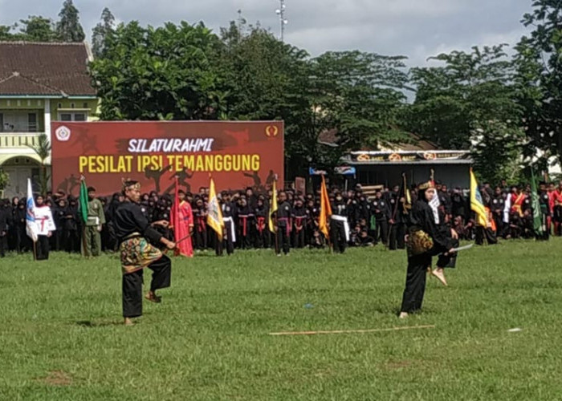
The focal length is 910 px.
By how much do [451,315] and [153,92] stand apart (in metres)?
28.4

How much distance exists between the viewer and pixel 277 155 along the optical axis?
92.9 feet

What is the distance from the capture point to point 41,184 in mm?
42500

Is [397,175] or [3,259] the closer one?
[3,259]

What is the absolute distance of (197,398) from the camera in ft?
25.5

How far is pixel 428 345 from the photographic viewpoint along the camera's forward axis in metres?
10.0

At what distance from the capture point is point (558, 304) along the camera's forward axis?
1320cm

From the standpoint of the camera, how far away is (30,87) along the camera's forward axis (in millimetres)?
49656

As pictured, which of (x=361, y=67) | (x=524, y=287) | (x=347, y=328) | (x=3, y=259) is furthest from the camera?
(x=361, y=67)

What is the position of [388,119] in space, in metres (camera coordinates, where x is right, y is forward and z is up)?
(4.62, 39.12, 3.49)

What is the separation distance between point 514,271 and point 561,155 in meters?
24.2

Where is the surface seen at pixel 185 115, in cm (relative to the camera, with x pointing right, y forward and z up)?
(-410, 3903, 362)

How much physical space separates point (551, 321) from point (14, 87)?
42.7 m

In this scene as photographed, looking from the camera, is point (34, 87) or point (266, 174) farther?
point (34, 87)

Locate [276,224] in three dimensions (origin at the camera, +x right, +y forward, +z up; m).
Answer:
(-0.12, 24.47, -0.66)

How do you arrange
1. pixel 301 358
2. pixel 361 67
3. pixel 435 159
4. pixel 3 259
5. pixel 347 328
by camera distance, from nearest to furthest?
pixel 301 358
pixel 347 328
pixel 3 259
pixel 361 67
pixel 435 159

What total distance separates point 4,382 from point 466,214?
21756 mm

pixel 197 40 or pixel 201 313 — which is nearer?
pixel 201 313

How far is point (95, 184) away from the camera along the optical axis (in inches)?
1068

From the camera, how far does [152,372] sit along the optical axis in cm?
888

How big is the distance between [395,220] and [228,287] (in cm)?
1019

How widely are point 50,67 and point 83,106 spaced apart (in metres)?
4.58

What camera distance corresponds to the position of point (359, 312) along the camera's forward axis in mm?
12812
